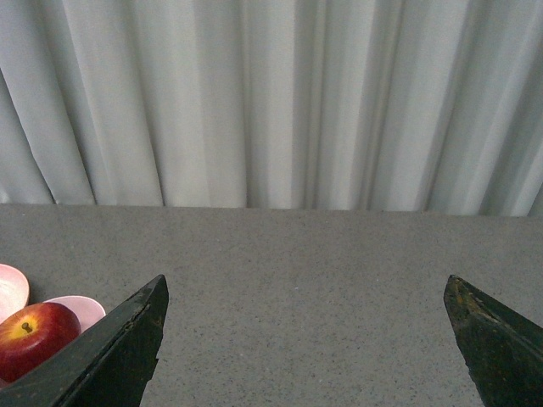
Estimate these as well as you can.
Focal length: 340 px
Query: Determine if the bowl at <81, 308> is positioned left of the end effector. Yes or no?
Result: Yes
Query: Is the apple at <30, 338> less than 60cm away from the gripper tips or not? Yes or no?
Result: Yes
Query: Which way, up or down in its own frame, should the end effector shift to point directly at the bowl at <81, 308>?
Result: Down
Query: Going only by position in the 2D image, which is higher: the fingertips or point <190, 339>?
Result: The fingertips
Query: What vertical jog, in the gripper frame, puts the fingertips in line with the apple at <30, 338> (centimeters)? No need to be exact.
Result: Down: 20cm
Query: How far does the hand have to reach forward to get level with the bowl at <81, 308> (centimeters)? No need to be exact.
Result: ~22cm
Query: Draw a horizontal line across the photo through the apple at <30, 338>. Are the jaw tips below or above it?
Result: Above
